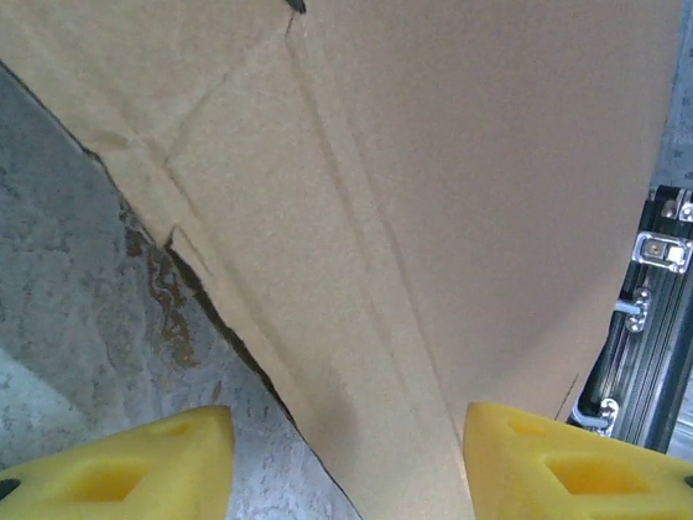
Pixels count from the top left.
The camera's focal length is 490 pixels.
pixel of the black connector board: not in this picture
estimated depth of the paper box at (432,197): 151 mm
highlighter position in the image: no highlighter visible
camera range to the black case: 378 mm
pixel (264,287)/pixel (37,271) farther from lens: pixel (264,287)
camera-to-pixel (430,95) distance: 138 mm
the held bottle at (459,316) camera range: held bottle not found
